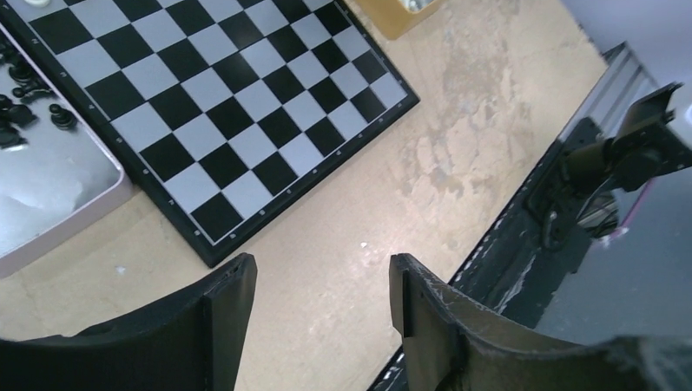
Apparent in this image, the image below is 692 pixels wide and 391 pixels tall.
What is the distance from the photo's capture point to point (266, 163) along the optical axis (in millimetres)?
335

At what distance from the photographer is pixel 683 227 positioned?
1.878 ft

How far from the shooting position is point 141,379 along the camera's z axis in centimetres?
6.2

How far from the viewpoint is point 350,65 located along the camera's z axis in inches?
15.40

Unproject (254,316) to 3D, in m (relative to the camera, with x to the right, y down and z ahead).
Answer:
(-0.079, 0.105, 0.320)

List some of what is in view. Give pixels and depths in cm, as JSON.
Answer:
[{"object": "pale tray", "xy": [52, 204], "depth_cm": 28.0}]

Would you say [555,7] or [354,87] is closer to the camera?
[354,87]

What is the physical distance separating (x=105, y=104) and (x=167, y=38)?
7.9 centimetres

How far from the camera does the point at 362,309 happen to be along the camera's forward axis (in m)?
0.358

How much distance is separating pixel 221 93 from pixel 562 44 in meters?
0.518

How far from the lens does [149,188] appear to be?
0.296m

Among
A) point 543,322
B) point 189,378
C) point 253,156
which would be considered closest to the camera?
point 189,378

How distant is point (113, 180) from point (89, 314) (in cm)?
10.3

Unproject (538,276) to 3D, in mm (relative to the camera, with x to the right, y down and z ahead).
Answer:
(229, 96, 439)

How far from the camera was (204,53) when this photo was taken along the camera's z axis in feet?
1.096

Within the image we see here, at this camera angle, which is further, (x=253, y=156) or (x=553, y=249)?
(x=553, y=249)

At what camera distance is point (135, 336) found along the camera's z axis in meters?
0.065

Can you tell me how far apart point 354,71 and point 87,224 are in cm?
27.9
